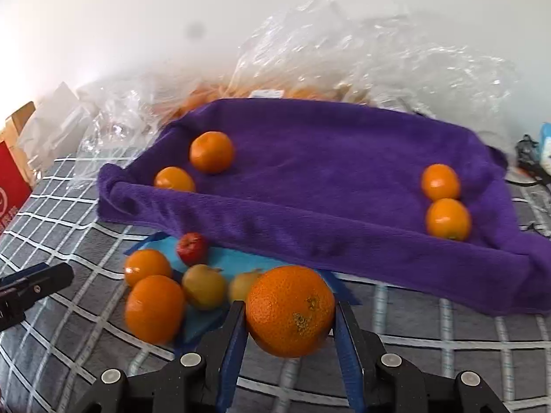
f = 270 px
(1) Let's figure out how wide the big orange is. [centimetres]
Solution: Roughly 3.6 centimetres.
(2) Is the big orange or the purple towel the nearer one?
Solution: The big orange is the nearer one.
